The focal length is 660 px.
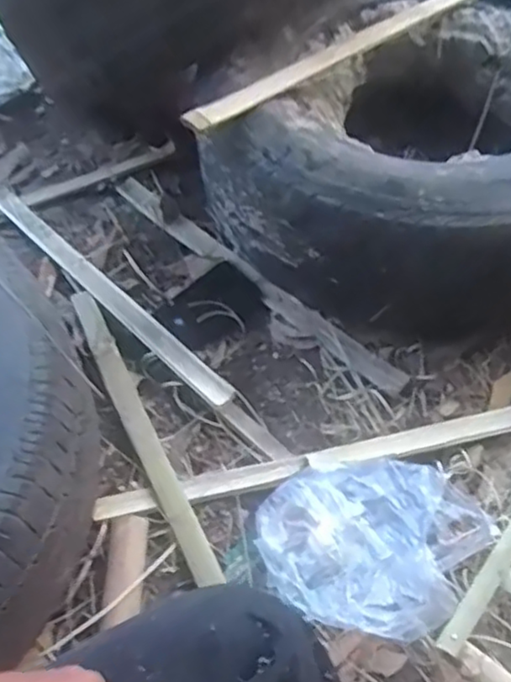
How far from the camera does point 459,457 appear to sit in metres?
0.719

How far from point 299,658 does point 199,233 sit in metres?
0.627

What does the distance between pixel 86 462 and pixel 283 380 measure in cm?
27.4

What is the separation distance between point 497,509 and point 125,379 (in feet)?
1.447

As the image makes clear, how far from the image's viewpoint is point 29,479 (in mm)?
533

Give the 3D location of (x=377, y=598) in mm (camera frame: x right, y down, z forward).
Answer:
(118, 249, 591)

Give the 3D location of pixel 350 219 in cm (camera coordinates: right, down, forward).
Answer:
(10.1, -11.4, 71.1)

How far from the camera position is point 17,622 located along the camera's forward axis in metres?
0.533

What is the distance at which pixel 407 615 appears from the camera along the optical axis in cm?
56.0

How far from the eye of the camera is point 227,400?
2.473 ft

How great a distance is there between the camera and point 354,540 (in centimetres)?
64.8

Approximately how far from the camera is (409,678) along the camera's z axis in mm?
596

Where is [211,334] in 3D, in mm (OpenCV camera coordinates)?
(-51, 3, 852)

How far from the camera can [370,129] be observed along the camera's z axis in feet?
3.350

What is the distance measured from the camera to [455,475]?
71.3 cm

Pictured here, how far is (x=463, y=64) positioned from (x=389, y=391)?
474 mm
